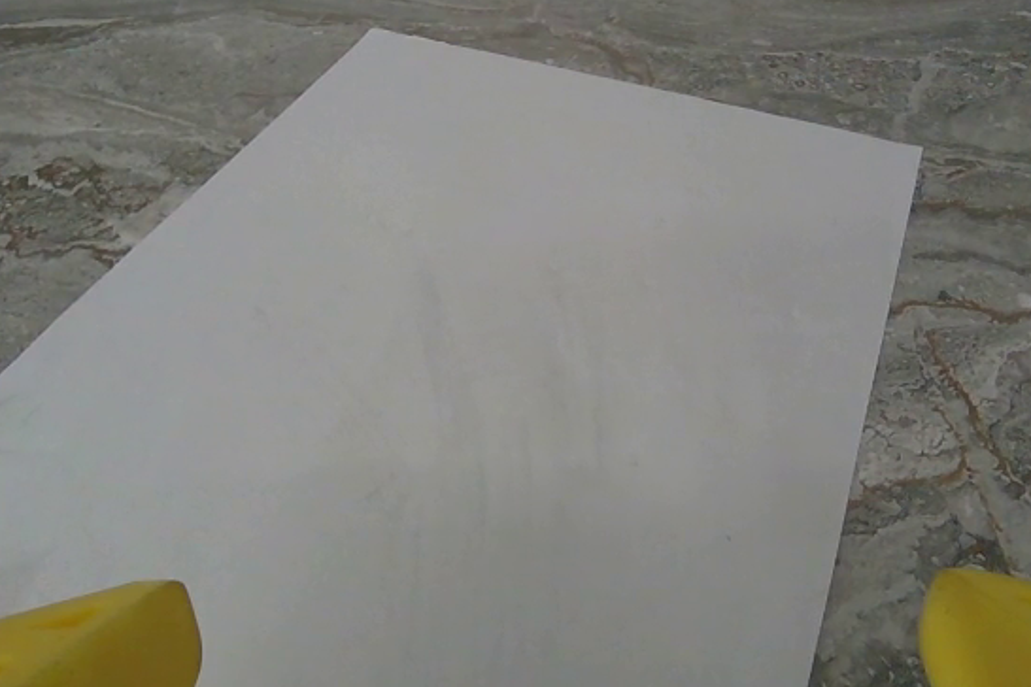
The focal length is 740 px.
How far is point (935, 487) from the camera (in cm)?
16.5
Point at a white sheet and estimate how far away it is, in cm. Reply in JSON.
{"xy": [476, 393], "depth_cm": 18.5}
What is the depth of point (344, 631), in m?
0.150
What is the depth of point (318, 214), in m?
0.229
